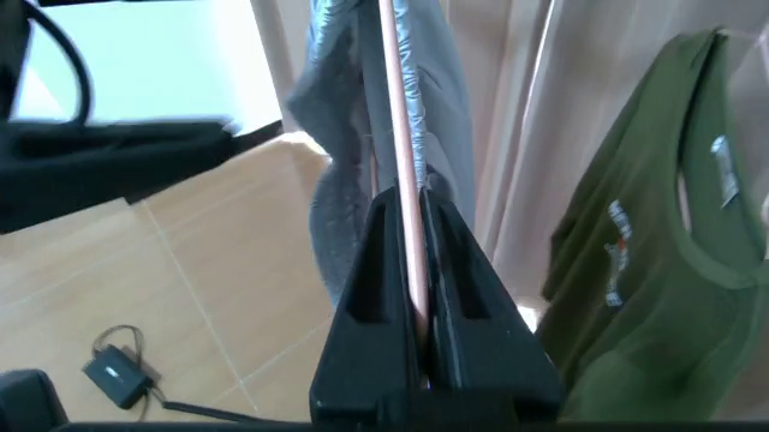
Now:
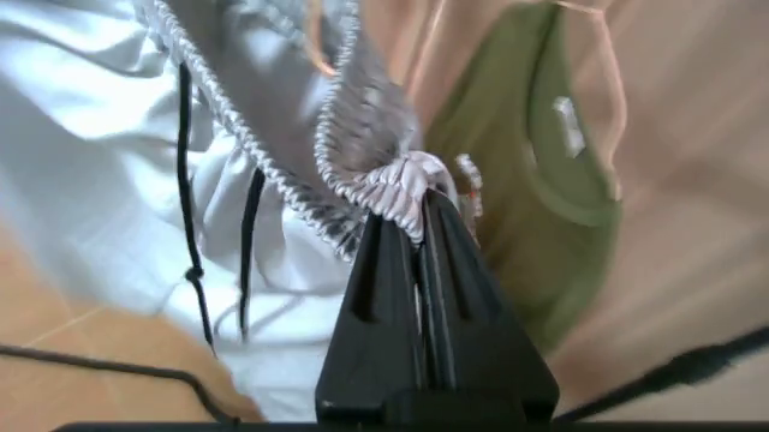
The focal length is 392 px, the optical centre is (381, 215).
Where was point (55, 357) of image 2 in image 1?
[231, 414]
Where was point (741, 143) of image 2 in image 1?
out of view
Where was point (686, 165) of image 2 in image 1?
out of view
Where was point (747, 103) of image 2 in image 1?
out of view
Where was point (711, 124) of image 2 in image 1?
out of view
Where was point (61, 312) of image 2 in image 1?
[231, 374]
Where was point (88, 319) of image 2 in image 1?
[252, 380]
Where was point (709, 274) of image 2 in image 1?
out of view
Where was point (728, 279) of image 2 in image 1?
out of view
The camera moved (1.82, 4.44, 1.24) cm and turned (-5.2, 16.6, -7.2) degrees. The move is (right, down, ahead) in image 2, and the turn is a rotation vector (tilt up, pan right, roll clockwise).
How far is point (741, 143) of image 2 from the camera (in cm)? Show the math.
In image 1: out of view, so can't triangulate
Depth ≈ 55.0 cm
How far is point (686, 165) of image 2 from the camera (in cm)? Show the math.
In image 1: out of view, so can't triangulate
Depth ≈ 60.9 cm
